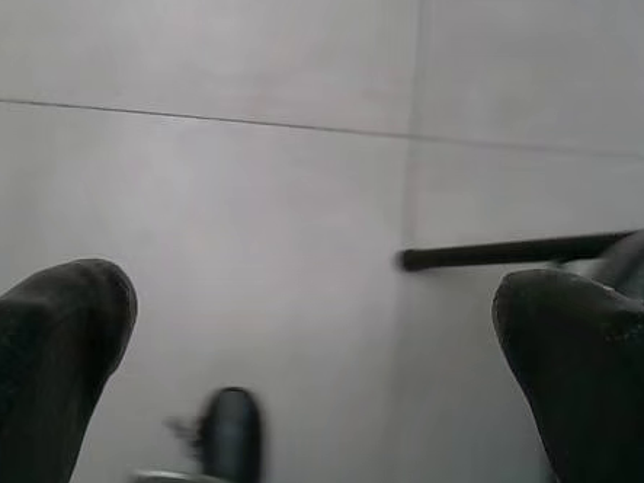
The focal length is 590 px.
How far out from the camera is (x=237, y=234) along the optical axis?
65.5cm

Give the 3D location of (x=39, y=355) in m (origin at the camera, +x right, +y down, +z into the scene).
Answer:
(-0.033, 0.014, 0.067)

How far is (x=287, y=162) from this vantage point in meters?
0.664

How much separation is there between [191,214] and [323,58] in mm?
236

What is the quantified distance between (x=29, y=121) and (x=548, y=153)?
0.599 m

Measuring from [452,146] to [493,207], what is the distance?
8.2cm

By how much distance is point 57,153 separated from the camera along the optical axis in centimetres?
65.2

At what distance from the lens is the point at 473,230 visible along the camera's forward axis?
67.1cm

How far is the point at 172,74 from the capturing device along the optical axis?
66.4 cm

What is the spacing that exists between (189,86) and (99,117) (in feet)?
0.364

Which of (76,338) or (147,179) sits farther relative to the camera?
(147,179)

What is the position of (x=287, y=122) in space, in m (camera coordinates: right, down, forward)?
(-0.041, -0.136, 0.668)

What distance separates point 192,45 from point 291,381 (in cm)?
39.9

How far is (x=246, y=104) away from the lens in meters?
0.667

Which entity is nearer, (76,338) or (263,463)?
(76,338)

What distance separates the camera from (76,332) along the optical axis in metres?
0.077

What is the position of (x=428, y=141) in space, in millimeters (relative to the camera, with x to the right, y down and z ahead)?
(119, -113, 675)

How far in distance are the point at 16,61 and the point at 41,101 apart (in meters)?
0.059

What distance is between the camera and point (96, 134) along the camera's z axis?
2.151 feet

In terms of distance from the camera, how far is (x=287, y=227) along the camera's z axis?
659mm
